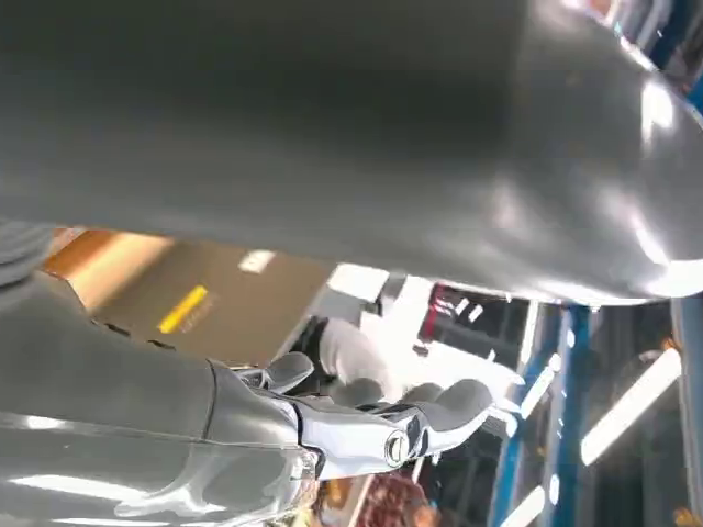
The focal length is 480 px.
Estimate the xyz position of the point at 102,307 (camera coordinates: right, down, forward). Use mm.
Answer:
(-294, 53, 567)

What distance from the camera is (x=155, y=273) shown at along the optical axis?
608 mm

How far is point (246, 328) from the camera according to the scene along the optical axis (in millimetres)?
512

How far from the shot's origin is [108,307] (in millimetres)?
567

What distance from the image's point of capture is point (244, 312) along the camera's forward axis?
0.53 metres

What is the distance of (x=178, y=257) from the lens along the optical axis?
2.073 ft

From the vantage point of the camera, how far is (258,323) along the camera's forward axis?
0.52 metres

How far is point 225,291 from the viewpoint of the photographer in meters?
0.56

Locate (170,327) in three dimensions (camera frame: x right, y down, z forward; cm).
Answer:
(-19.8, 7.1, 52.6)

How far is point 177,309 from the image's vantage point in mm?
549

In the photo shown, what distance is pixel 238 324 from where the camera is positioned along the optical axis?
517 millimetres
